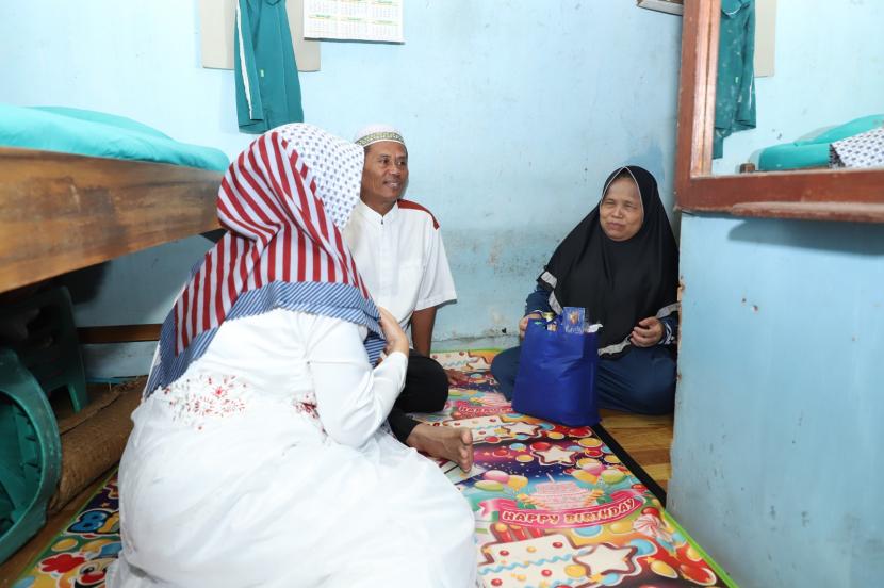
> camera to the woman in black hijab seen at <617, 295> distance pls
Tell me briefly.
7.8 ft, roughly.
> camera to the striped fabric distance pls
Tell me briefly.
4.5 ft, roughly.
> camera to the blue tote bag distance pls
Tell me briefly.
7.1 ft, roughly.
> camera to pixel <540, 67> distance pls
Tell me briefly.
8.8 ft, roughly.
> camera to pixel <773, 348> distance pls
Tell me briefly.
4.6 ft, roughly.
